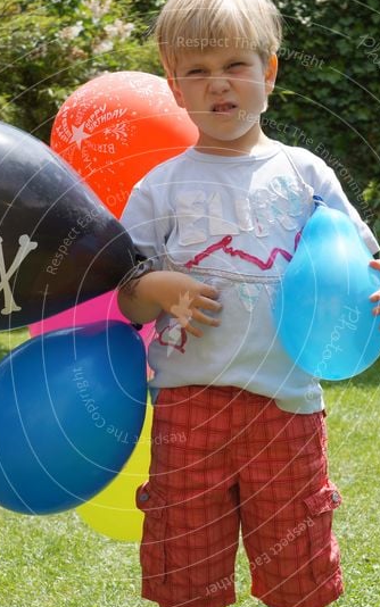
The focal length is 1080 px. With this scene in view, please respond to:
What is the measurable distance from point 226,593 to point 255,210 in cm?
79

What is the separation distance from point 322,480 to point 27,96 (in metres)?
5.18

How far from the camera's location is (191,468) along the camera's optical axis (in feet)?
7.06

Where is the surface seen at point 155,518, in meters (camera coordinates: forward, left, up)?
(2.21, 0.07, -0.45)

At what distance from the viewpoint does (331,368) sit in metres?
2.07

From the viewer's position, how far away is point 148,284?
6.85 ft

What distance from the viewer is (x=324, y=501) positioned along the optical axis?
7.20 feet

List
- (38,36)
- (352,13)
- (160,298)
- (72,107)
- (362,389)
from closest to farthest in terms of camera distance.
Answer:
(160,298)
(72,107)
(362,389)
(38,36)
(352,13)

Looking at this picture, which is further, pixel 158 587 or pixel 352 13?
pixel 352 13

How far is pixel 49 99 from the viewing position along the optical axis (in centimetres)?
673

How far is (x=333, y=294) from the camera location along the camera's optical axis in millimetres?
2020

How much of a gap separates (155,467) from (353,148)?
6.41 metres

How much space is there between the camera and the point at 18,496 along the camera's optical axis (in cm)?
213

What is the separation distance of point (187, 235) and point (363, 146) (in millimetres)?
6294

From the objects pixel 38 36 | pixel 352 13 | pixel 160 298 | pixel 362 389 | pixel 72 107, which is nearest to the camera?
pixel 160 298

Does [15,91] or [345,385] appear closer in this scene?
[345,385]

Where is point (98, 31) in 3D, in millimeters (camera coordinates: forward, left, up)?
(5541, 466, 1383)

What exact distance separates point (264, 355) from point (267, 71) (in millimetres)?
579

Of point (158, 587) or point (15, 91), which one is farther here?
point (15, 91)

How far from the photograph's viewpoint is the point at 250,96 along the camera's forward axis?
2.12 m

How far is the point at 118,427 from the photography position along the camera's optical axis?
2155 mm

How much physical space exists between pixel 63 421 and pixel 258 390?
390 millimetres

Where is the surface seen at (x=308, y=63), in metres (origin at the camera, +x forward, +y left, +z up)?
(8.12, -0.88, 1.79)
